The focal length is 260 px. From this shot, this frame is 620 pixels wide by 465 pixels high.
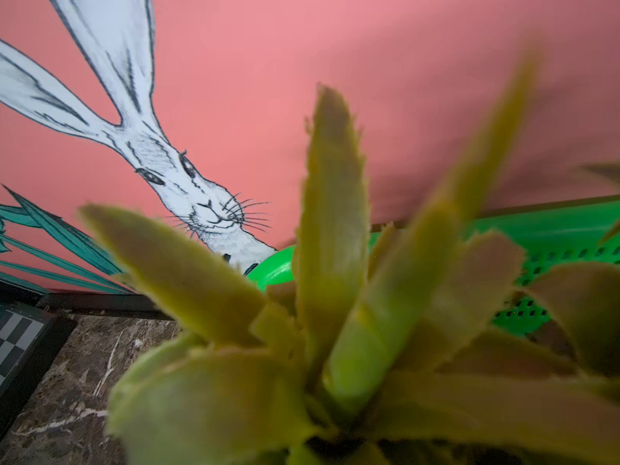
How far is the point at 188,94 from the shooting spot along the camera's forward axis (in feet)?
0.443

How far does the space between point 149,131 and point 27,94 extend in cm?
6.3

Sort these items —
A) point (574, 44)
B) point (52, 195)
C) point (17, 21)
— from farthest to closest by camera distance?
point (52, 195), point (17, 21), point (574, 44)

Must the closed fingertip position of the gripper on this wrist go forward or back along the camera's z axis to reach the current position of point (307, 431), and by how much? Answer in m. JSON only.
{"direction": "back", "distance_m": 0.034}

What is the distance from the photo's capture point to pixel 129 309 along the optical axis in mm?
383

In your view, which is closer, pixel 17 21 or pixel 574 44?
pixel 574 44

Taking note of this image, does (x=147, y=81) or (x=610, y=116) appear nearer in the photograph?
(x=610, y=116)

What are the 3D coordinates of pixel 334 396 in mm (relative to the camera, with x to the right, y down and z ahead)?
(6, 36, 60)

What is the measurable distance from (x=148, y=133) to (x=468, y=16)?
0.546 feet

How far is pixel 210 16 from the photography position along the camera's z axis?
0.107 meters

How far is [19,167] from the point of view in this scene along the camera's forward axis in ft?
0.684

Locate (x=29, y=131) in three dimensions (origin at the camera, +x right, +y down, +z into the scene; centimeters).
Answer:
(-17.5, -5.9, 17.7)

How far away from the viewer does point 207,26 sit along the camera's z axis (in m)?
0.110

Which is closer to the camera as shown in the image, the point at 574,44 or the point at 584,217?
the point at 574,44

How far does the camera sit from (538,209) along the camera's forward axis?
14.7 cm

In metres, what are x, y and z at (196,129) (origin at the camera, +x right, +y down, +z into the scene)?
(-0.062, -0.053, 0.151)

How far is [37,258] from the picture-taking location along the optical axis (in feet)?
1.169

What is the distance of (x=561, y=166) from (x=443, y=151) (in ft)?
0.192

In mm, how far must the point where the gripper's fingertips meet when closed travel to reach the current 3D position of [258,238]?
152

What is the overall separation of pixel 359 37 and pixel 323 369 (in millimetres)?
110

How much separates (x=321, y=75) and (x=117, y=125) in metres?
0.124

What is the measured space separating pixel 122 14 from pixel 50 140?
116 mm

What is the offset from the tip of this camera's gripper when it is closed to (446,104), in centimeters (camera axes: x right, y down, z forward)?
(5.4, -10.6, 1.9)

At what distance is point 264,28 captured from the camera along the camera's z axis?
0.106 metres

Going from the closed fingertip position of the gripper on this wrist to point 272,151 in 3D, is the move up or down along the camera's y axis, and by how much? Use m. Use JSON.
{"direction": "up", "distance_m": 0.096}

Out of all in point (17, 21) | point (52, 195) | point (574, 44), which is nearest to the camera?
point (574, 44)

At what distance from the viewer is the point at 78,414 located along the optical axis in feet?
1.034
